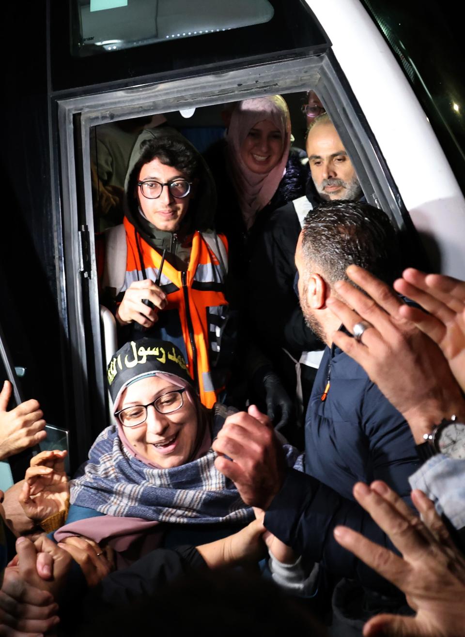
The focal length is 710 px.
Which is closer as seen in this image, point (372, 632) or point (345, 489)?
point (372, 632)

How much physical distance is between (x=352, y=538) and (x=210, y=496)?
14.1 inches

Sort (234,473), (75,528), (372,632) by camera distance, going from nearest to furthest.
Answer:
(372,632)
(234,473)
(75,528)

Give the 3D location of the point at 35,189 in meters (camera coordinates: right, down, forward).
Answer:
(-0.31, -0.20, 1.12)

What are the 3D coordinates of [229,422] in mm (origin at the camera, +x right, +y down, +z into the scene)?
(-3, 114, 783)

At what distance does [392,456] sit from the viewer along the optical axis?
29.8 inches

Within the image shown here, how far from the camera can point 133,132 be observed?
3.52 feet

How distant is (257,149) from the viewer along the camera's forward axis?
1.13 metres

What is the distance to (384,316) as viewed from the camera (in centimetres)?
73

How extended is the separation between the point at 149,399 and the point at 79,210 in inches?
12.5

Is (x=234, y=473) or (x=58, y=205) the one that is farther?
(x=58, y=205)

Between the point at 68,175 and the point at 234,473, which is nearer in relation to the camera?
the point at 234,473

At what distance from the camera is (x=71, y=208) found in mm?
1099

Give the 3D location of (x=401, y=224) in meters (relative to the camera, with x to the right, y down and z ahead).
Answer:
(0.23, -0.13, 0.97)

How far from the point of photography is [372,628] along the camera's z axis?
64cm

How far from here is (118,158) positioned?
1074 millimetres

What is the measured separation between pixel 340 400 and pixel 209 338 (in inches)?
10.8

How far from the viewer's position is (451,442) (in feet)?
2.31

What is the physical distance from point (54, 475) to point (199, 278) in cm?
36

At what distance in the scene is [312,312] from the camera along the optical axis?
36.7 inches

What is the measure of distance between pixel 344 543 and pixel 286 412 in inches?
14.9

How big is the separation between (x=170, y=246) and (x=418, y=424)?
0.48m

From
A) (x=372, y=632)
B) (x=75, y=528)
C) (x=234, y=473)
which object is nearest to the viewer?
(x=372, y=632)
